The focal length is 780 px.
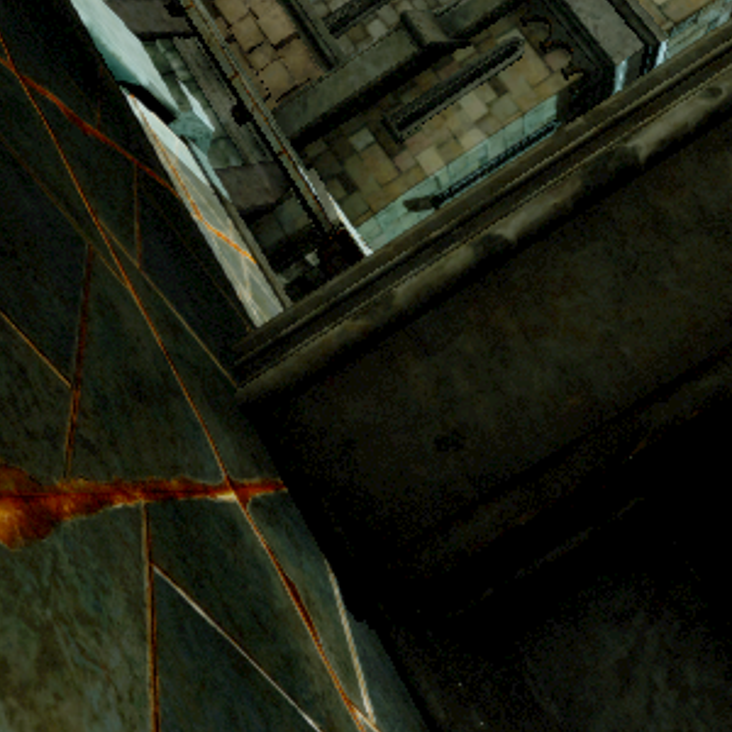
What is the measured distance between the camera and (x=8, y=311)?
1.13 m

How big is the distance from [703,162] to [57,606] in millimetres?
1571

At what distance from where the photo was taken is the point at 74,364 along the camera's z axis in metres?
1.22

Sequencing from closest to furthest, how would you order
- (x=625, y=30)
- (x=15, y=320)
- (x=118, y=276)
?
1. (x=15, y=320)
2. (x=118, y=276)
3. (x=625, y=30)

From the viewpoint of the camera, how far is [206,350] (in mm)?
1884

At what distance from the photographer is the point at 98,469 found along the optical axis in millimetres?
1114

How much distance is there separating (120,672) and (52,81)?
165cm

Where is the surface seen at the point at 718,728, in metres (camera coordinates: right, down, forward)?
(0.77, 0.79, 1.75)

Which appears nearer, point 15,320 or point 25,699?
point 25,699

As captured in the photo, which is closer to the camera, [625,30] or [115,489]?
[115,489]

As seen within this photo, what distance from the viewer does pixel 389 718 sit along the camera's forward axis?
159cm

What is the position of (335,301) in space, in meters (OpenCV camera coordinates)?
(-0.08, -0.17, 2.00)

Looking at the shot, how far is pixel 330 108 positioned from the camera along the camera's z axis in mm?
11082

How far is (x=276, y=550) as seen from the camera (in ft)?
5.10

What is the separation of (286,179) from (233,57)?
2.55m

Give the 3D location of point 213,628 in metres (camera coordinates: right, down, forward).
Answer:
(-0.22, 0.37, 1.15)

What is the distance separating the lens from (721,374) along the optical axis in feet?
5.35

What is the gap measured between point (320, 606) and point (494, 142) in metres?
10.7

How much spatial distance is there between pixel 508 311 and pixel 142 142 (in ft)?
4.83

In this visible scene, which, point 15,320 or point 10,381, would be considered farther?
point 15,320

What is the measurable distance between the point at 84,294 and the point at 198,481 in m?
0.40

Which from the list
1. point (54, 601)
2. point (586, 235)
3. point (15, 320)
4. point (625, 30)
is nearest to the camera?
point (54, 601)

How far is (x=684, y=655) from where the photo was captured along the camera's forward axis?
178 centimetres
